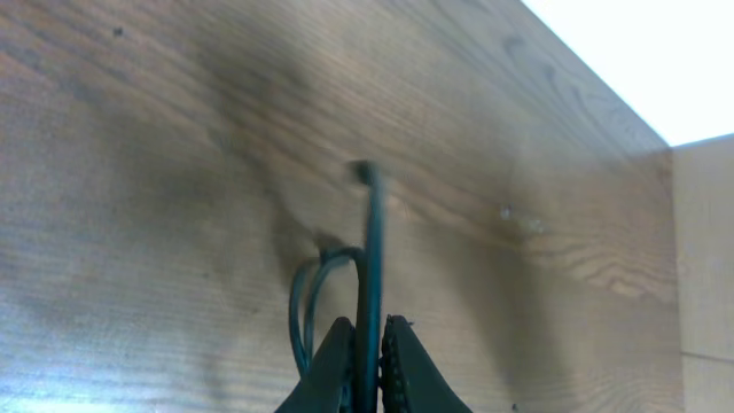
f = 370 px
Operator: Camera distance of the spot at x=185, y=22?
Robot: roughly 9.6 inches
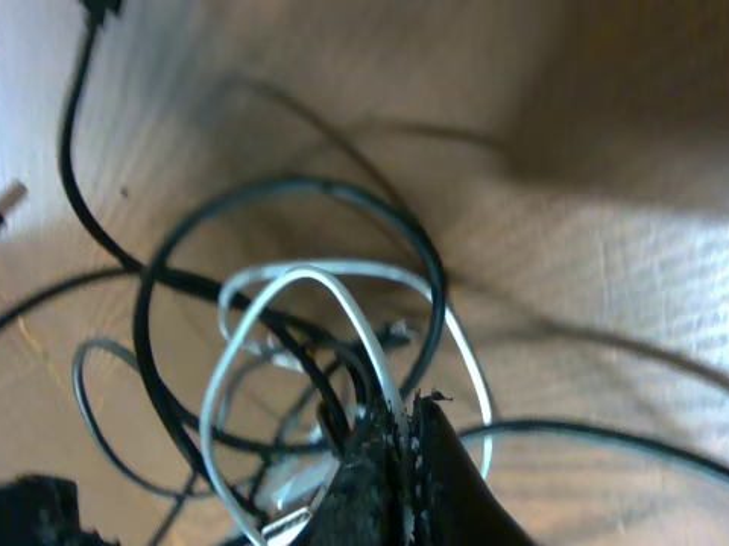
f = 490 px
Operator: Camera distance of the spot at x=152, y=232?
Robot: roughly 11.4 inches
